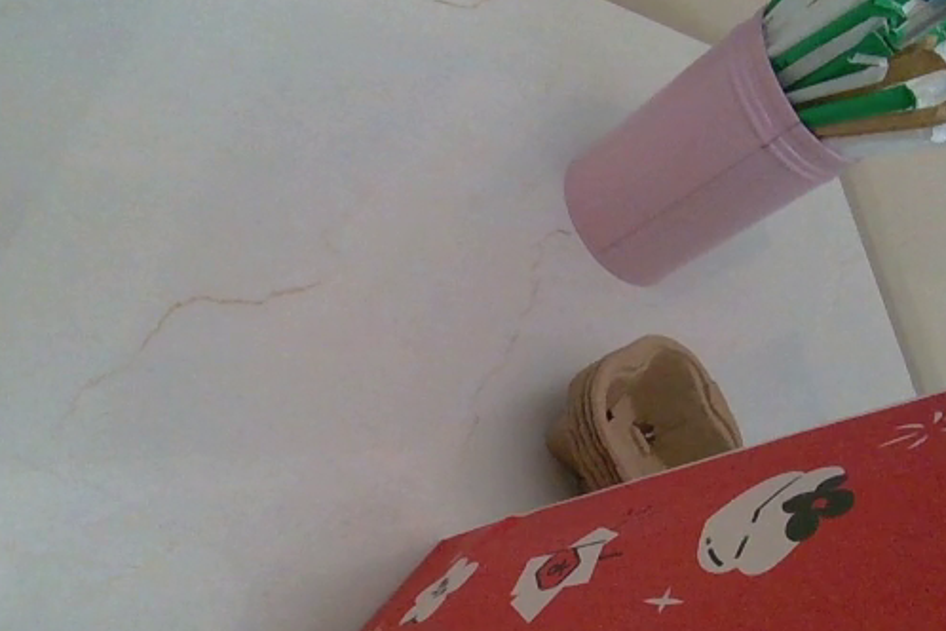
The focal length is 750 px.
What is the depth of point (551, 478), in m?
0.42
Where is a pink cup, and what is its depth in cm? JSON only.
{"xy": [718, 152], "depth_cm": 41.5}
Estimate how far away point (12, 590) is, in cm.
25.5
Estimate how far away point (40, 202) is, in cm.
30.0
